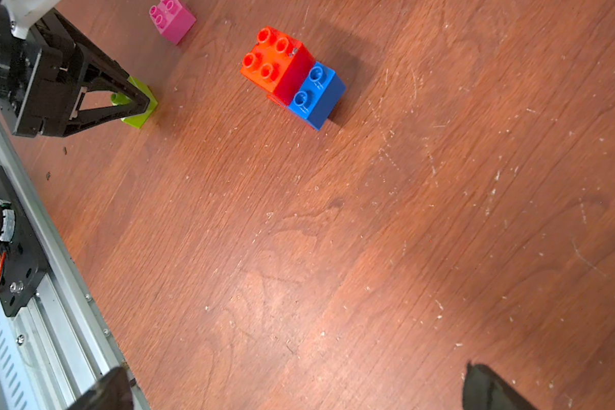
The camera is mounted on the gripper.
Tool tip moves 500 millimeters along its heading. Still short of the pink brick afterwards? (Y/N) N
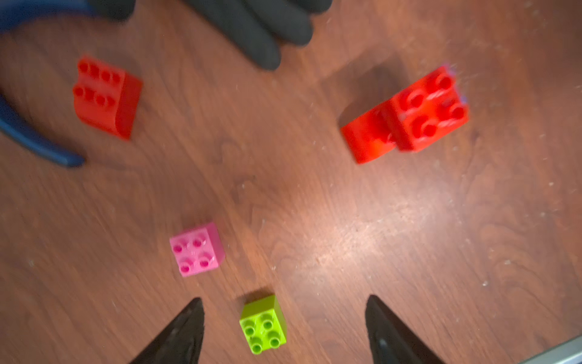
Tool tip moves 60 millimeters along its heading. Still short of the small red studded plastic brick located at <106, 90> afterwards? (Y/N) Y
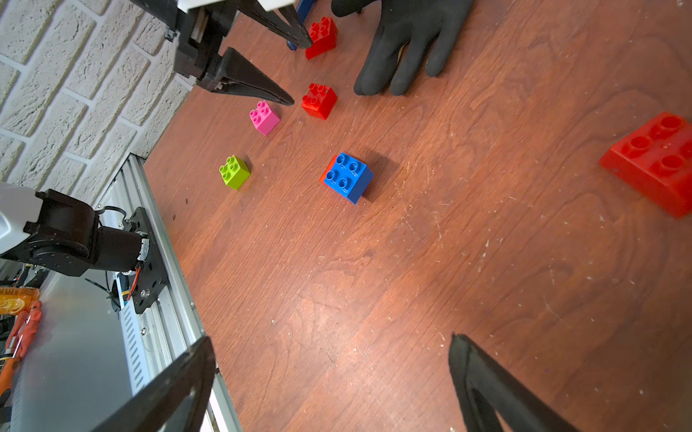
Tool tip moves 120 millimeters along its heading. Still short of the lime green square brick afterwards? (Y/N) Y
